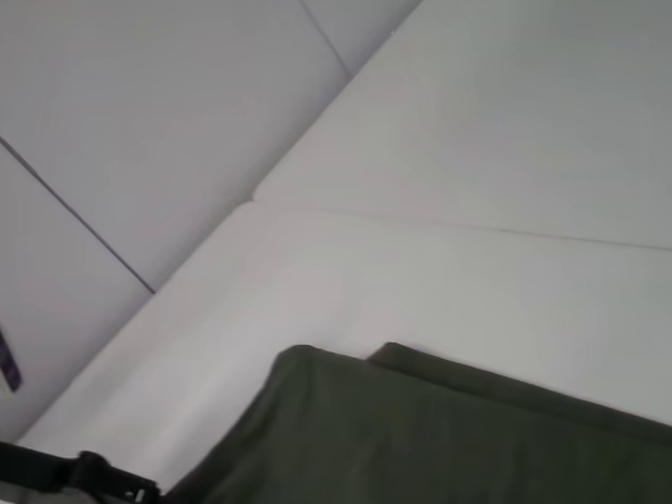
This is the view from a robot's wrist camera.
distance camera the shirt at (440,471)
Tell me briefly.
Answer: Its depth is about 0.441 m.
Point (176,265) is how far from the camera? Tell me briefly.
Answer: Approximately 0.893 m.
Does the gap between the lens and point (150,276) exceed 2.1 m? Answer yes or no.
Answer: No.
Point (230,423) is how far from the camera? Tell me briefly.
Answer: About 0.596 m.
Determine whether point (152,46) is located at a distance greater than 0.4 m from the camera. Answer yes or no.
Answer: Yes.
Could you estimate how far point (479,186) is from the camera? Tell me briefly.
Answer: I'd estimate 0.626 m.
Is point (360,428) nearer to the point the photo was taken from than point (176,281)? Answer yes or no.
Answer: Yes.
